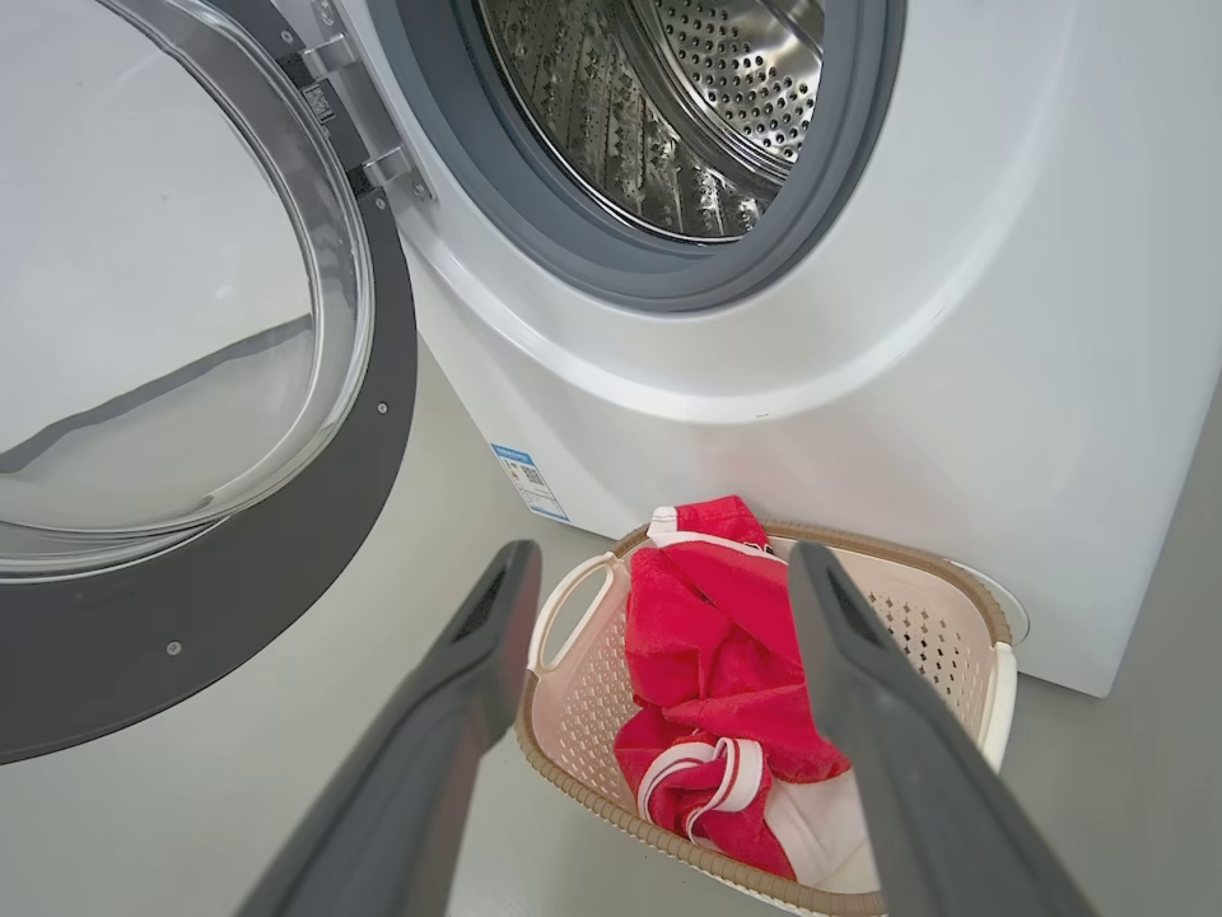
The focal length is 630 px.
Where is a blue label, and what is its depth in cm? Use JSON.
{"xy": [526, 483], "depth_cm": 75.0}
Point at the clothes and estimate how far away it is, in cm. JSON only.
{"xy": [708, 637], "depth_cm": 44.3}
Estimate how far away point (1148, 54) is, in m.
0.20
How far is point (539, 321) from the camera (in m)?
0.53
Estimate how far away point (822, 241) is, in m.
0.34
